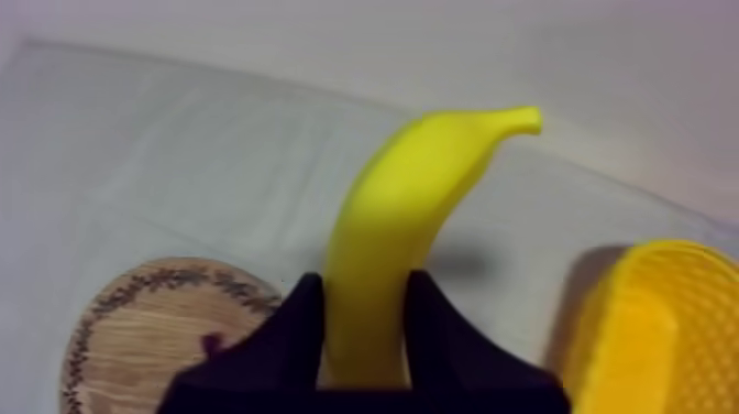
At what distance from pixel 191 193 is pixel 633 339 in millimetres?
474

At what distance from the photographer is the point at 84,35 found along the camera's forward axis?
1.616 feet

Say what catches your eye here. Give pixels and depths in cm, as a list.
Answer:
- yellow banana (409,187): 13.0 cm
- round wooden board (143,320): 36.9 cm
- yellow basket (649,331): 35.3 cm

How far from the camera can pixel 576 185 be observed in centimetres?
41.3

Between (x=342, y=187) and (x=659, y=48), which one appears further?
(x=342, y=187)

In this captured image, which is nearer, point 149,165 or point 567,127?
point 567,127

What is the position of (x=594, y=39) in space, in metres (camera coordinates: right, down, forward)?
(0.169, -0.135, 0.292)

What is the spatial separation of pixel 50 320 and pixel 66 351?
49 mm

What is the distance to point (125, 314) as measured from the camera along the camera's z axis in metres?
0.370

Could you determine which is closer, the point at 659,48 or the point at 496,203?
the point at 659,48

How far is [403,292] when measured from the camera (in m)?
0.136

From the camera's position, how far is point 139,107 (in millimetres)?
466

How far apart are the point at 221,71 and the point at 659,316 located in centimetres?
56.4

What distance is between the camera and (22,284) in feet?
1.258

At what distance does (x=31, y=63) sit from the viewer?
1.697 feet

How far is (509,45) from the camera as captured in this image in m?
0.332

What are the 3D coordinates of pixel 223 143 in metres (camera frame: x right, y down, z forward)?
(-0.172, -0.070, 0.440)

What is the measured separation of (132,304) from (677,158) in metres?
0.571
